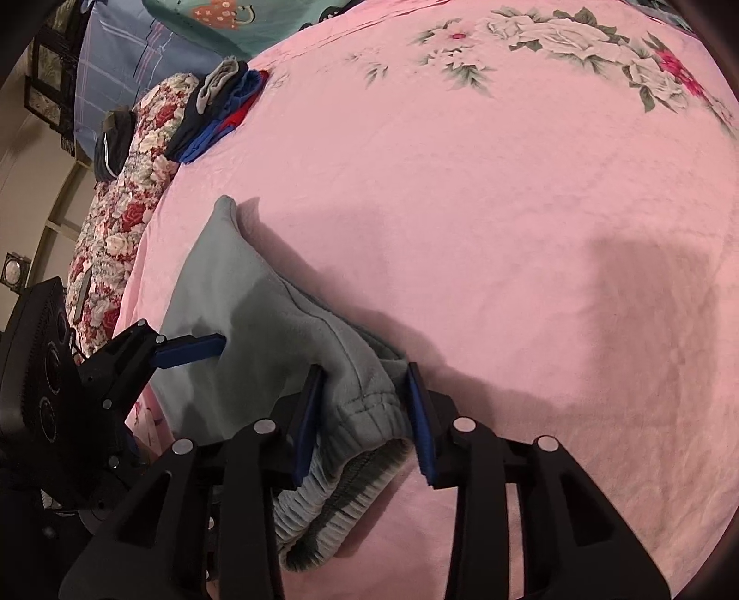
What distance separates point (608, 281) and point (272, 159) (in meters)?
0.30

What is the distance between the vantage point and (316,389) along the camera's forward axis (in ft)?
0.33

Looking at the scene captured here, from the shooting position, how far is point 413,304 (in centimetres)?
13.4

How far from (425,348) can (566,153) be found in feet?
0.45

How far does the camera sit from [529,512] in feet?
0.17

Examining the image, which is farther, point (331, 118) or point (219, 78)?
point (219, 78)

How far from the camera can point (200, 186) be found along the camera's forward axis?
37.3 cm

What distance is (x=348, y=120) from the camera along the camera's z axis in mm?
217

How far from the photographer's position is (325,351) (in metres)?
0.12

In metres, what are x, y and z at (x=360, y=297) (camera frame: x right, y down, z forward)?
(-0.003, -0.002, 0.150)

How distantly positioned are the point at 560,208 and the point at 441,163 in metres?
0.08

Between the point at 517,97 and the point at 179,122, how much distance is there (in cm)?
73.7

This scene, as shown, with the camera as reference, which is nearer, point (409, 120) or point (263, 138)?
point (409, 120)

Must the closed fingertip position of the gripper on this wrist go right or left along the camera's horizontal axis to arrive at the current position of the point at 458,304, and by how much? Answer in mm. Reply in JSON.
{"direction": "right", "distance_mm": 41}

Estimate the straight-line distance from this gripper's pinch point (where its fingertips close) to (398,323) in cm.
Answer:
3.1

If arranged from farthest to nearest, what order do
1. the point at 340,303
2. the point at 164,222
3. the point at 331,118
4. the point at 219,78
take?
the point at 164,222 → the point at 219,78 → the point at 331,118 → the point at 340,303

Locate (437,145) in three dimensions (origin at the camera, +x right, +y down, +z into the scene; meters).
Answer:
(0.046, -0.101, 0.159)

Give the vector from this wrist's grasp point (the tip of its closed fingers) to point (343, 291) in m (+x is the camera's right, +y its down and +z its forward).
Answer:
(-0.013, -0.043, 0.028)

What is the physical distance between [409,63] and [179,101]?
63.9cm

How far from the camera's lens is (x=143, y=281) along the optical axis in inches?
15.93

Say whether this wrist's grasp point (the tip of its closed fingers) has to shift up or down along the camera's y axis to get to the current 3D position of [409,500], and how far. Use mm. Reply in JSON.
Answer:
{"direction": "down", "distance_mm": 51}

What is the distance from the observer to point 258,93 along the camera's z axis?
38.4 cm

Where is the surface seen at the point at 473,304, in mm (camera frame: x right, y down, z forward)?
(48, 1, 120)

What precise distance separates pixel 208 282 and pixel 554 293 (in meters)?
0.22

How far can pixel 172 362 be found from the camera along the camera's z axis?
0.15 meters

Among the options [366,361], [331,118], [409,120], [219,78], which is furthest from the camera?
[219,78]

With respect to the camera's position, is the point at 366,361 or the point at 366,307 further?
the point at 366,307
